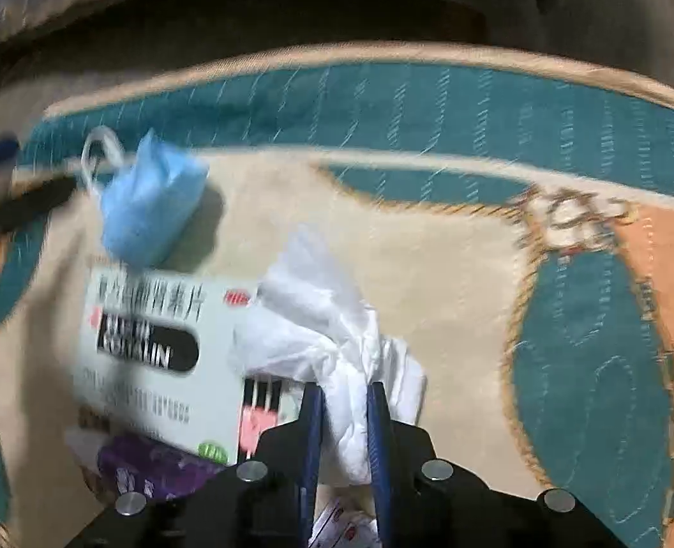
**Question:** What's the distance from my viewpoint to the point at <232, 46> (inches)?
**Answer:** 21.7 inches

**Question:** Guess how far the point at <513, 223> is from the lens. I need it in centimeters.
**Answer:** 14.0 centimeters

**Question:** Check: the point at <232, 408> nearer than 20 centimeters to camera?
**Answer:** Yep

